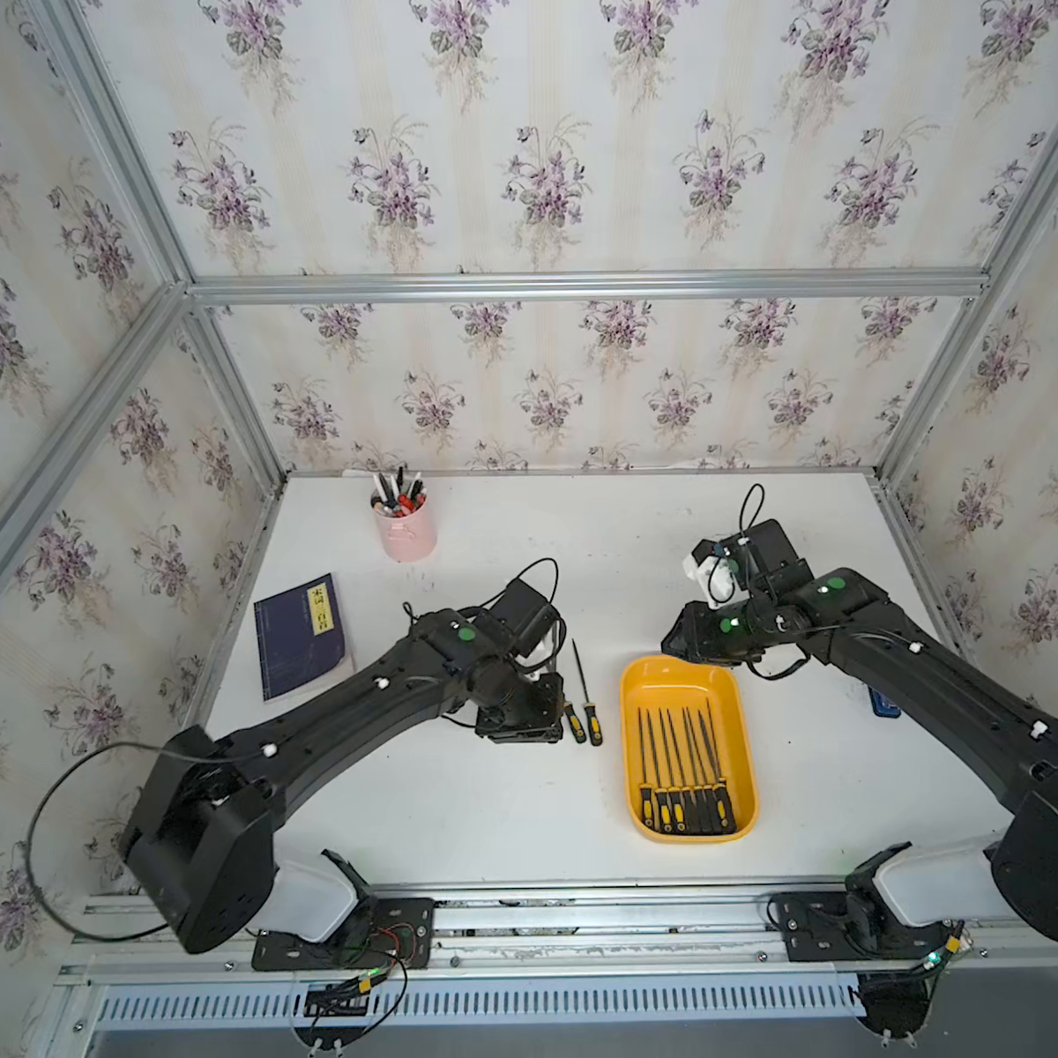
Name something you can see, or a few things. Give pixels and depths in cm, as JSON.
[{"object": "pink pen cup", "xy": [411, 537], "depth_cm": 103.8}, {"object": "dark blue notebook", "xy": [299, 627], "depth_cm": 100.2}, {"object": "pens in cup", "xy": [395, 497], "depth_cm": 106.3}]
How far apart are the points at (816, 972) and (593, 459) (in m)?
0.859
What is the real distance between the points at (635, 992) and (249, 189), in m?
1.108
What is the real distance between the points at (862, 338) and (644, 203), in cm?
43.8
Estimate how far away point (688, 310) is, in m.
1.036
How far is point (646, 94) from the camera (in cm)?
80.9
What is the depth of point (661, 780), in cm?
86.0
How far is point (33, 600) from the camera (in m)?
0.709
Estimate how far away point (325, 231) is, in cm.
93.0
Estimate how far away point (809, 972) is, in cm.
72.7
